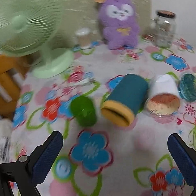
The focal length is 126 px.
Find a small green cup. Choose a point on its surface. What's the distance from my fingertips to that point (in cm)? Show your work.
Where the fingertips would meet: at (114, 128), depth ~ 13.1 cm
Small green cup: at (84, 111), depth ~ 24.5 cm
Forward = object depth - fingertip depth = 24.5 - 13.1 = 11.4 cm
Right of the fingertips ~ -6.0 cm
Down from the fingertips ~ -0.4 cm
Straight-line distance = sqrt(forward**2 + right**2 + down**2) = sqrt(11.4**2 + (-6.0)**2 + (-0.4)**2) = 12.9 cm
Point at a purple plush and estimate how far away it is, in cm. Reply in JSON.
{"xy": [119, 21], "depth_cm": 37.6}
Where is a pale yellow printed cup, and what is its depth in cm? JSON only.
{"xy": [195, 86], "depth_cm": 24.9}
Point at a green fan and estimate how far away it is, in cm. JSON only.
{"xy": [25, 21], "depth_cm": 19.2}
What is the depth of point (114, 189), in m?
0.175
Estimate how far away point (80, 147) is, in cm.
23.0
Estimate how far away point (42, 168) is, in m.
0.068
